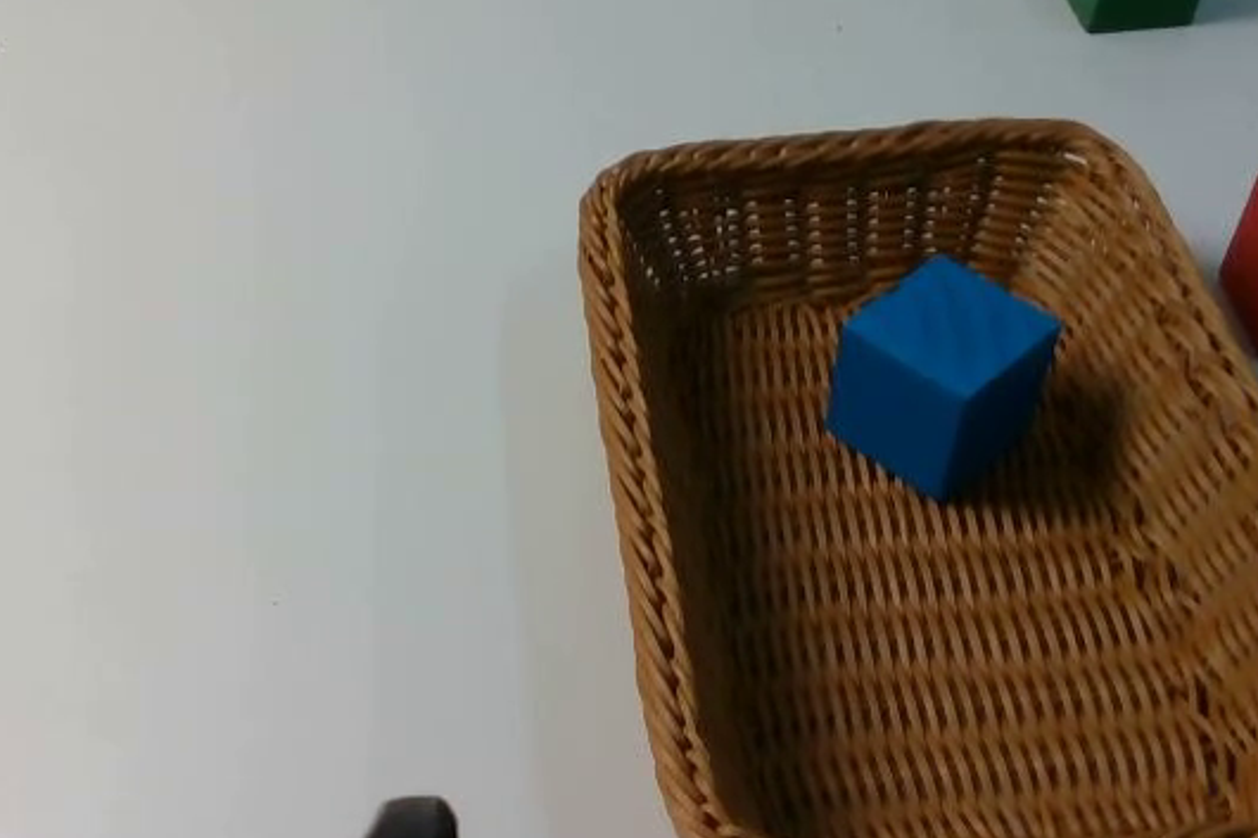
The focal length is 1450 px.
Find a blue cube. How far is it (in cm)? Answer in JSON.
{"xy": [941, 373], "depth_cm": 45.9}
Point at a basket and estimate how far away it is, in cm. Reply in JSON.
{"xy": [625, 430], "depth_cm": 45.2}
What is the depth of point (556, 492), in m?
0.520
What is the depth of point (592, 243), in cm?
51.1
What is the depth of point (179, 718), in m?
0.467
